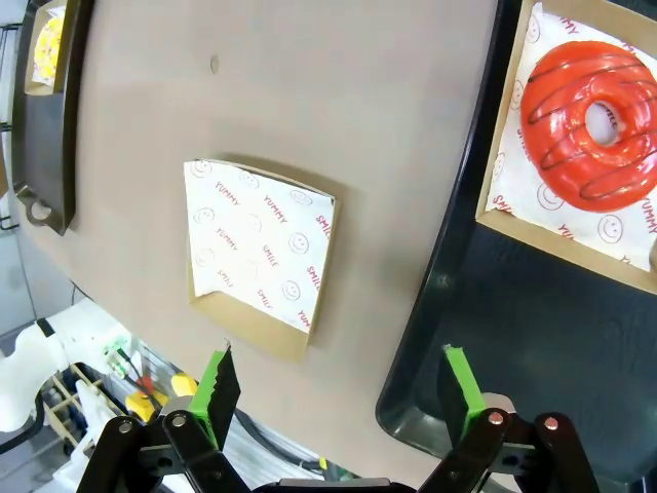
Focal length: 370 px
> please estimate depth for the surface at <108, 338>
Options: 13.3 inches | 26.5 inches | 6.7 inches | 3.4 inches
26.5 inches
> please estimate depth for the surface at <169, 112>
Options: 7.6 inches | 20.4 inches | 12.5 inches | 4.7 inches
12.5 inches
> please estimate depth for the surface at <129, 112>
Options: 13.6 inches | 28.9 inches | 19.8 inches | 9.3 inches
13.6 inches
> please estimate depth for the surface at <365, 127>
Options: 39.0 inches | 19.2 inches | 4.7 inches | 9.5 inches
9.5 inches
